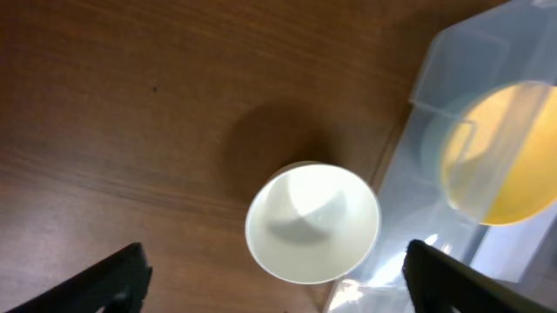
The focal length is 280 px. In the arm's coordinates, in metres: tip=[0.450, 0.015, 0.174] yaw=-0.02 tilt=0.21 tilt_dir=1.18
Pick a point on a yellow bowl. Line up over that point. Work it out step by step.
Yellow bowl: at (526, 196)
Where the gripper would land: (263, 143)
Offset right in the picture ≈ 0.234 m
Offset up in the picture ≈ -0.039 m
Picture right, in the arm's axes = (cos(yaw), sin(yaw)) = (cos(-0.02), sin(-0.02)) = (1.000, -0.020)
Picture up, in the arm's axes = (-sin(yaw), cos(yaw)) = (0.020, 1.000)
Move = offset right × picture right + offset up × picture up = 0.234 × (1.000, -0.020) + (-0.039) × (0.020, 1.000) = (0.233, -0.044) m
New position = tip + move = (0.450, 0.015) + (0.233, -0.044) = (0.683, -0.029) m
Length of the move = √(0.233² + (-0.044)²) = 0.237 m
Lined up to begin with (within 0.02 m)? 0.237 ≥ 0.02, so no
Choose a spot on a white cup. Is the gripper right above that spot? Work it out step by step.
White cup: at (314, 217)
Where the gripper would land: (263, 143)
Offset right in the picture ≈ 0.053 m
Offset up in the picture ≈ -0.082 m
Picture right, in the arm's axes = (cos(yaw), sin(yaw)) = (cos(-0.02), sin(-0.02)) = (1.000, -0.020)
Picture up, in the arm's axes = (-sin(yaw), cos(yaw)) = (0.020, 1.000)
Move = offset right × picture right + offset up × picture up = 0.053 × (1.000, -0.020) + (-0.082) × (0.020, 1.000) = (0.051, -0.083) m
New position = tip + move = (0.450, 0.015) + (0.051, -0.083) = (0.501, -0.068) m
Length of the move = √(0.051² + (-0.083)²) = 0.097 m
Lined up (within 0.02 m)? 0.097 ≥ 0.02, so no
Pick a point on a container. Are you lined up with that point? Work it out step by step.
Container: at (492, 53)
Where the gripper would land: (263, 143)
Offset right in the picture ≈ 0.212 m
Offset up in the picture ≈ 0.085 m
Picture right, in the arm's axes = (cos(yaw), sin(yaw)) = (cos(-0.02), sin(-0.02)) = (1.000, -0.020)
Picture up, in the arm's axes = (-sin(yaw), cos(yaw)) = (0.020, 1.000)
Move = offset right × picture right + offset up × picture up = 0.212 × (1.000, -0.020) + 0.085 × (0.020, 1.000) = (0.214, 0.081) m
New position = tip + move = (0.450, 0.015) + (0.214, 0.081) = (0.664, 0.096) m
Length of the move = √(0.214² + 0.081²) = 0.229 m
Lined up (within 0.02 m)? 0.229 ≥ 0.02, so no
